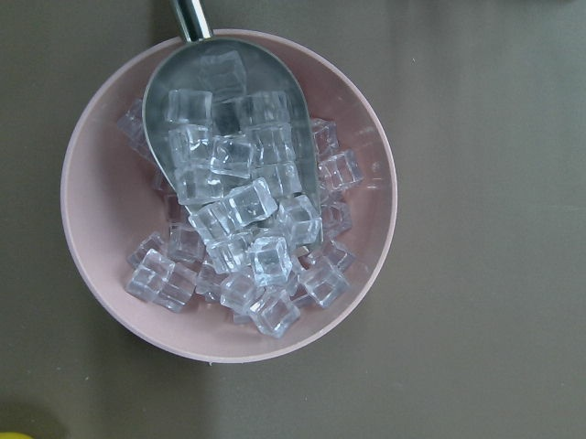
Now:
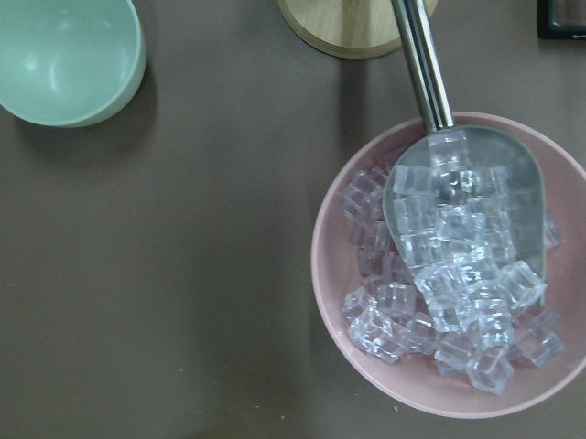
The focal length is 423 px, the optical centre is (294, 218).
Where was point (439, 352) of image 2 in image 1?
[223, 296]
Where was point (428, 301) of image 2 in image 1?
[205, 241]
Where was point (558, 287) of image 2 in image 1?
[358, 227]
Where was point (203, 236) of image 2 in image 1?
out of view
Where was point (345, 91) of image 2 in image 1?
[156, 22]
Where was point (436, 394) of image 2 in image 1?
[218, 341]
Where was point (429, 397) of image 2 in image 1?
[208, 344]
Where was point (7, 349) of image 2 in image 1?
out of view
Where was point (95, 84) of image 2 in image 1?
out of view
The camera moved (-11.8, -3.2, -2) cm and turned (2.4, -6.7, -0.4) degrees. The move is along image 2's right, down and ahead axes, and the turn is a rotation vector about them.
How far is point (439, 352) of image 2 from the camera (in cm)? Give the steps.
Match in image 1: (223, 296)
Lens distortion: small
With the camera's turn undone = (223, 296) rotated by (-2.4, 6.7, 0.4) degrees = (272, 313)
Disparity in x = 272 - 439 = -167 px
Pixels from centre = 272 - 294 = -22 px
Depth = (focal length * move right - pixels from centre * move ahead) / disparity = (423 * (-11.8) - (-22) * (-2)) / (-167) = (-4991.4 - 44) / (-167) = -5035.4 / (-167) = 30.2 cm
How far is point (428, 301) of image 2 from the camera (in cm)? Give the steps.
Match in image 1: (205, 241)
Lens distortion: small
With the camera's turn undone = (205, 241) rotated by (-2.4, 6.7, 0.4) degrees = (255, 258)
Disparity in x = 255 - 428 = -173 px
Pixels from centre = 255 - 294 = -39 px
Depth = (focal length * move right - pixels from centre * move ahead) / disparity = (423 * (-11.8) - (-39) * (-2)) / (-173) = (-4991.4 - 78) / (-173) = -5069.4 / (-173) = 29.3 cm
